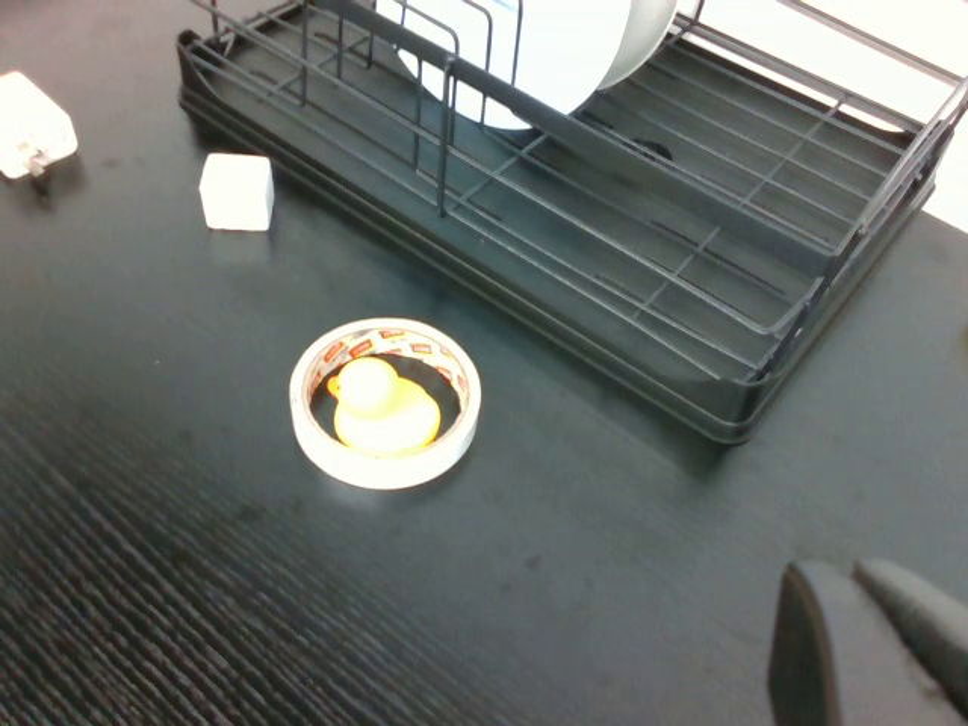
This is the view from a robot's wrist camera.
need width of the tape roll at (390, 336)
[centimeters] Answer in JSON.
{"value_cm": 9}

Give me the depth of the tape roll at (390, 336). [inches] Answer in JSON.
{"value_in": 19}

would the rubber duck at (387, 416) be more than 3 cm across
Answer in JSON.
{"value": true}

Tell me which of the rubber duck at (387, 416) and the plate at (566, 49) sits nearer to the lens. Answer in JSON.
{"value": "rubber duck"}

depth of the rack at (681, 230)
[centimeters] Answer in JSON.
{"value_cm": 57}

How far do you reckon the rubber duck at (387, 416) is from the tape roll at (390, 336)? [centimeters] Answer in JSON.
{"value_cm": 7}

